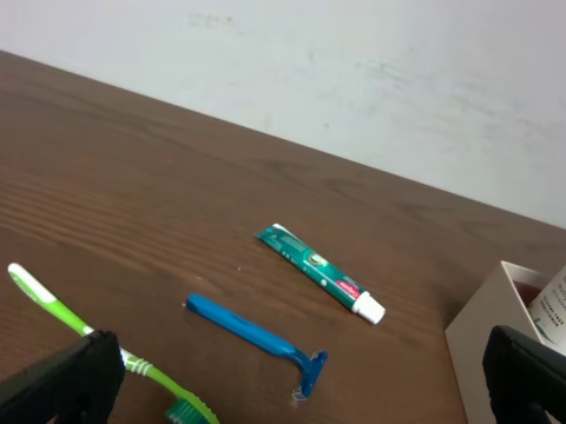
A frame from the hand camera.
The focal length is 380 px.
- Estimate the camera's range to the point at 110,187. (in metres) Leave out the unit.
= 0.392
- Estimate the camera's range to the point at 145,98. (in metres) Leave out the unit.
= 0.594
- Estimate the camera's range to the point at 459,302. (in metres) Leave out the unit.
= 0.395
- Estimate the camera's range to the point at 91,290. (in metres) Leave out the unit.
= 0.286
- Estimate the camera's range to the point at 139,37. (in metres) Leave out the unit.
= 0.557
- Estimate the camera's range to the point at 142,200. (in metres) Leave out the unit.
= 0.388
